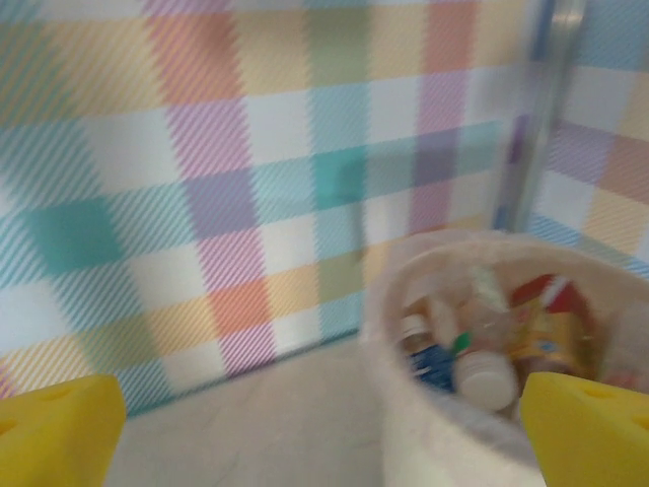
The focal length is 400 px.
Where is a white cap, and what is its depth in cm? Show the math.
Location: (483, 374)
Edge pixels: (454, 381), (516, 381)
Size in pixels = 516 - 454 = 62 px
Physical size ≈ 4.3 cm
Depth = focal length * physical size / size in pixels = 400 * 4.3 / 62 = 27.7 cm
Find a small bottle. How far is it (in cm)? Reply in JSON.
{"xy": [431, 362], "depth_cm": 35.1}
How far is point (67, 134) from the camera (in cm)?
41.1
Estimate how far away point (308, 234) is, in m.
0.60
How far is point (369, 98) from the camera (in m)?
0.54
